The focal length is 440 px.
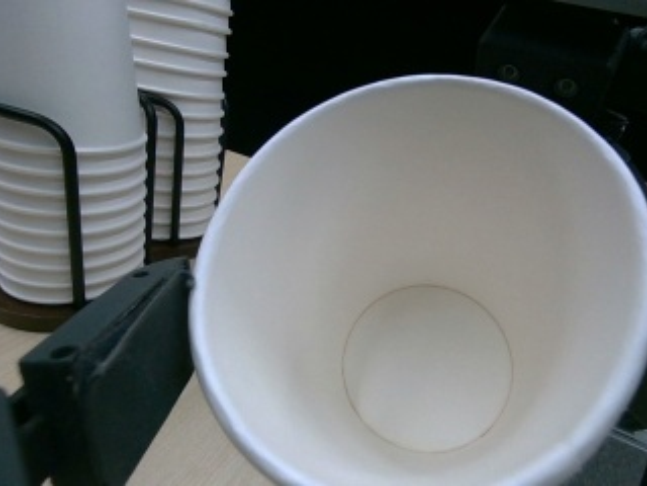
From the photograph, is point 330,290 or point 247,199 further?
point 330,290

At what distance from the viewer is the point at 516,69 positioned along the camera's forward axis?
154 millimetres

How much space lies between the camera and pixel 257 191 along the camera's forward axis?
93mm

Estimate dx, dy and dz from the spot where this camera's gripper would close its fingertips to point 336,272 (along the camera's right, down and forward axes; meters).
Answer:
(-0.014, 0.000, 0.006)

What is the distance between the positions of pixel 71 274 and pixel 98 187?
5.5 centimetres

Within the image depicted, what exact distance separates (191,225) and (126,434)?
0.32 meters

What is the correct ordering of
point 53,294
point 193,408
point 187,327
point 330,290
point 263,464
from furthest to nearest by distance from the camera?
point 53,294 > point 193,408 > point 330,290 > point 187,327 > point 263,464

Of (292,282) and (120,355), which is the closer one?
(120,355)

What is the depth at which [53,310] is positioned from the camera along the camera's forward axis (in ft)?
0.91

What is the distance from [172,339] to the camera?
8.3cm

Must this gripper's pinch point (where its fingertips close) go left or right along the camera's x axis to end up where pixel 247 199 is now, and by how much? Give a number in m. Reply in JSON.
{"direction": "left", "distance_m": 0.034}

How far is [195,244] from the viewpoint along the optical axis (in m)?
0.38

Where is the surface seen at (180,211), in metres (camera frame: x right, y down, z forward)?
(-0.113, -0.025, 0.361)

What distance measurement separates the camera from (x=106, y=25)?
0.24 metres

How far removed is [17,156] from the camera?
24.3 centimetres

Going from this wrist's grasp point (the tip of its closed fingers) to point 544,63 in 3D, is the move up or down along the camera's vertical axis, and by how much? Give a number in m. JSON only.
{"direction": "up", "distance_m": 0.070}

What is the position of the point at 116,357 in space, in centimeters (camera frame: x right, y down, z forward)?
(-3.1, 1.7, 6.8)

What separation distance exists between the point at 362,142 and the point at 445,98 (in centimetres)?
2.0

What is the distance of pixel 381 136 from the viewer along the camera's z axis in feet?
0.32

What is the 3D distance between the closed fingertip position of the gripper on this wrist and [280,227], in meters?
0.03

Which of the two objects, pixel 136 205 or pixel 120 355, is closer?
pixel 120 355

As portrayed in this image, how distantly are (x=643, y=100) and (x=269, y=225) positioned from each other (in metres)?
0.15

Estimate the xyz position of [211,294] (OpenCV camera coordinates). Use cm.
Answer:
(-2.2, 1.0, 8.7)

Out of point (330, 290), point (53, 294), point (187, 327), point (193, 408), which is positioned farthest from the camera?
point (53, 294)

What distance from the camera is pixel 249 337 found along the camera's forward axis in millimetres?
94
